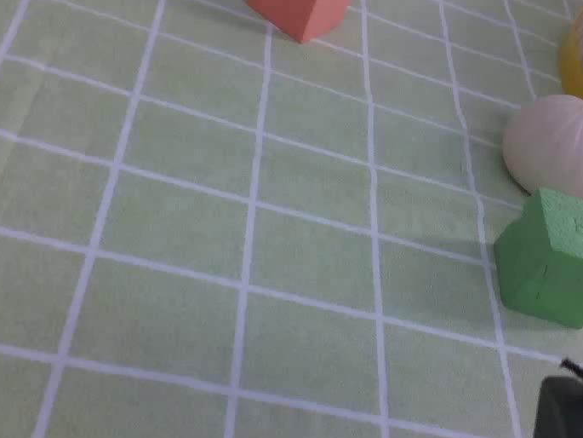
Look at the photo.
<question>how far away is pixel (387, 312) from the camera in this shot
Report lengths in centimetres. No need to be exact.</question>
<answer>26cm</answer>
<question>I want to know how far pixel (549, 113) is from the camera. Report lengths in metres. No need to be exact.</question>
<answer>0.33m</answer>
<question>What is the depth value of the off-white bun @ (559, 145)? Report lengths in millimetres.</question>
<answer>325mm</answer>
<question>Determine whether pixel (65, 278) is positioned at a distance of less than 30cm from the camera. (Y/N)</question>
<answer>Y</answer>
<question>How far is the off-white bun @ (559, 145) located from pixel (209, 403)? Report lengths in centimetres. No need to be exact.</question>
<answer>20cm</answer>
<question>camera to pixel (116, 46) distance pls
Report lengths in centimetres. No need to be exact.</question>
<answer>30cm</answer>
